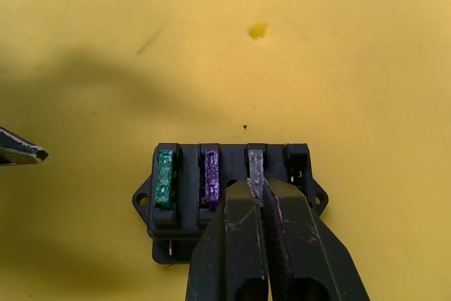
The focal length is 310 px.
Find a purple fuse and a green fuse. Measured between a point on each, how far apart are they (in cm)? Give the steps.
Purple fuse: pixel (211, 190), depth ≈ 11.8 cm
Green fuse: pixel (165, 159), depth ≈ 11.9 cm
Difference across the image ≈ 2.2 cm
Depth difference = 11.9 - 11.8 = 0.1 cm
Straight-line distance = √(difference across the image² + depth difference²) = √(2.2² + 0.1²) = 2.2 cm
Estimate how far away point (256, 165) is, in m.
0.110
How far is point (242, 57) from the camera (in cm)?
16.6
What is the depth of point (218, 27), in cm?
17.4
